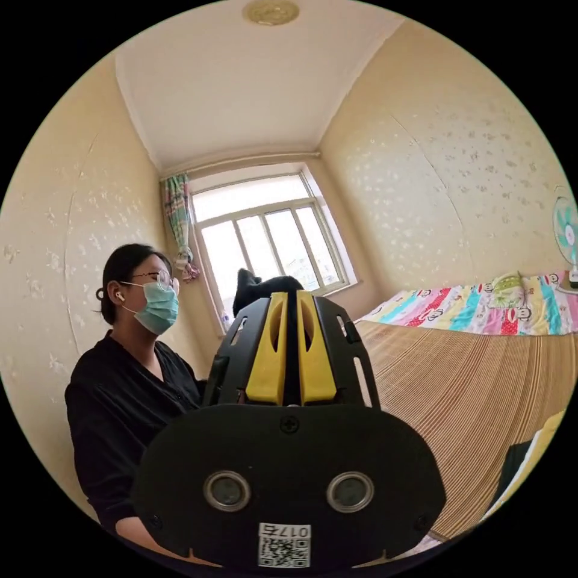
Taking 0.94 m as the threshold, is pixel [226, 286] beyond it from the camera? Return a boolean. true
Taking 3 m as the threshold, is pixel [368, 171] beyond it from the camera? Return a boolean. false
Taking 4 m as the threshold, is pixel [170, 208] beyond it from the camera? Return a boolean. false
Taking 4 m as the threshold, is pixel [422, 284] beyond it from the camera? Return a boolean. false
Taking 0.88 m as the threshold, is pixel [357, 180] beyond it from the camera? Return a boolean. true
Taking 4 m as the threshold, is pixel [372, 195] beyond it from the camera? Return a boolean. false
